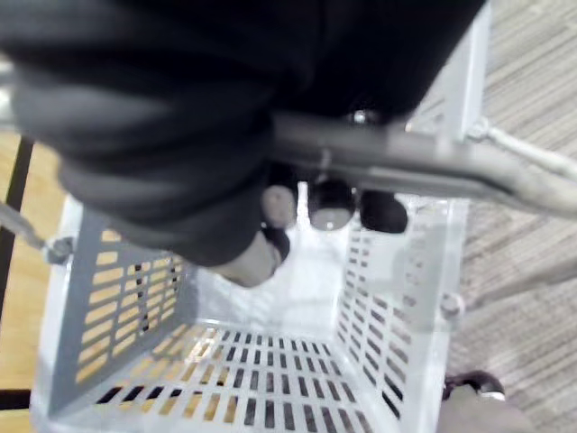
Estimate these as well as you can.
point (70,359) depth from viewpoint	18.7cm
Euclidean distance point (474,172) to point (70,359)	25.1cm
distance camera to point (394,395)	20.9cm
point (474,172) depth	6.9cm
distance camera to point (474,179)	7.1cm
